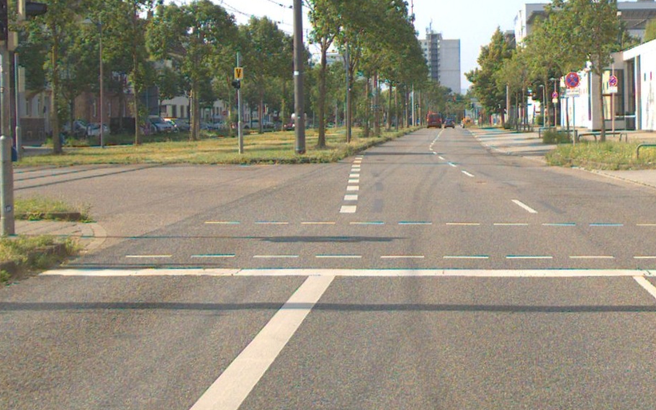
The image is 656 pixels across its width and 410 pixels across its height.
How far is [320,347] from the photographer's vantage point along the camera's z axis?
26.3 ft

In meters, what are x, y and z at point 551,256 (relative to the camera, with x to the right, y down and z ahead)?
(2.52, 0.56, 13.04)

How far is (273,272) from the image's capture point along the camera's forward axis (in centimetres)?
1188

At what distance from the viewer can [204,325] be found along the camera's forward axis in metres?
9.01

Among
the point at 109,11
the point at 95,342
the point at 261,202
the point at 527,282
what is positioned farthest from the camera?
the point at 109,11

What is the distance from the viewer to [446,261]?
12611mm

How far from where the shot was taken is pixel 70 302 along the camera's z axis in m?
10.2

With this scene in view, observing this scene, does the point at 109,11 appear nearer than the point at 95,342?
No

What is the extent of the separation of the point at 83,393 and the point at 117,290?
409 centimetres

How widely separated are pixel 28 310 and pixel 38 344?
1.73 metres

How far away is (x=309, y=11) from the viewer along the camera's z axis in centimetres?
4873

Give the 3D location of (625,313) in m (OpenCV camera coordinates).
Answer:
(2.35, 0.83, 9.11)

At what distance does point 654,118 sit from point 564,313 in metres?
64.8

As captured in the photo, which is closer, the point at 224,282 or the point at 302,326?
the point at 302,326

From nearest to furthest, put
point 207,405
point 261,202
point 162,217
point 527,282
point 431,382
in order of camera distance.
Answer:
1. point 207,405
2. point 431,382
3. point 527,282
4. point 162,217
5. point 261,202

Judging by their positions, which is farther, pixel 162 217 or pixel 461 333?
pixel 162 217

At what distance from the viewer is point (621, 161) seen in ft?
110

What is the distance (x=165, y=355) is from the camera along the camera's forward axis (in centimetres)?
786

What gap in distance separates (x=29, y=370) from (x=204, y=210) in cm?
1238

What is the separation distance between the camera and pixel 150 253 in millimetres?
13649

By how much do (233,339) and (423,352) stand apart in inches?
55.1

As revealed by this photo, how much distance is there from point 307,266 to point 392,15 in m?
48.1

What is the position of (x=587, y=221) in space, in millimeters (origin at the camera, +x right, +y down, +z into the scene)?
(3960, 258, 17571)
